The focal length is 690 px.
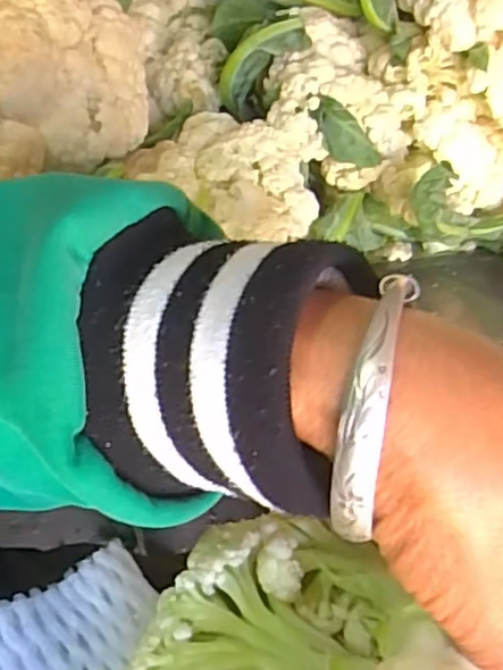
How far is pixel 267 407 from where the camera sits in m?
0.14

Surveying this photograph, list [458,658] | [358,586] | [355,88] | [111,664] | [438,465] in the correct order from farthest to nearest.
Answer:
[355,88], [111,664], [358,586], [458,658], [438,465]

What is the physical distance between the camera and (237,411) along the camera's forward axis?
145 millimetres

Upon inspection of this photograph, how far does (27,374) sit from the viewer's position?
0.529 feet

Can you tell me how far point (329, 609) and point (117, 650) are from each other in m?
0.08

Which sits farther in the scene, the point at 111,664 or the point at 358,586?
the point at 111,664

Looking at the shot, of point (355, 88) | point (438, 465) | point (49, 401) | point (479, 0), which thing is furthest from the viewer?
point (355, 88)

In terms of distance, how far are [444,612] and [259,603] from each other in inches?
3.61

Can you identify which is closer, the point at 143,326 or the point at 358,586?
the point at 143,326

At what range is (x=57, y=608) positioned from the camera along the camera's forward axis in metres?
0.26

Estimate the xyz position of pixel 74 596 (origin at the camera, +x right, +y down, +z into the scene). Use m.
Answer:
(-0.066, 0.099, 0.264)

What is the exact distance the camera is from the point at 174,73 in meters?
0.43

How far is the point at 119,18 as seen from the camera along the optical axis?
37.6 centimetres

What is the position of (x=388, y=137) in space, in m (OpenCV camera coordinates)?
(0.079, -0.113, 0.390)

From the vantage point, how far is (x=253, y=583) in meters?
0.24

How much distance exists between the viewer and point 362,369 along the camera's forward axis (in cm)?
14.2

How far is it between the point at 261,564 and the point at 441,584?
0.09 m

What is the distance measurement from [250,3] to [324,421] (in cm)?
37.0

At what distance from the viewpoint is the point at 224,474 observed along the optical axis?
164 mm

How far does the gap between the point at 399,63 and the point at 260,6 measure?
104mm

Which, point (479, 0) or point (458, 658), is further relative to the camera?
point (479, 0)

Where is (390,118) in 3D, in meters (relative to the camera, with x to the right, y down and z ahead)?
(0.080, -0.125, 0.393)

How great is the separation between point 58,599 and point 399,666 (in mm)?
140
